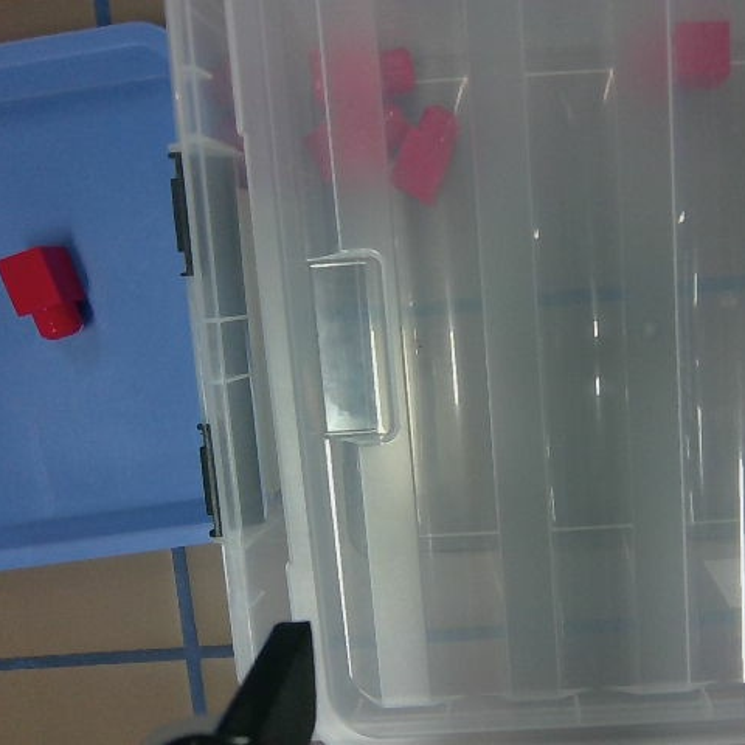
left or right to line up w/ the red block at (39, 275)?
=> left
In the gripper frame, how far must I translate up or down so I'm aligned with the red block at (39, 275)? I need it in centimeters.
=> 8.7 up
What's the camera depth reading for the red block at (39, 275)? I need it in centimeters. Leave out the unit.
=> 45.4
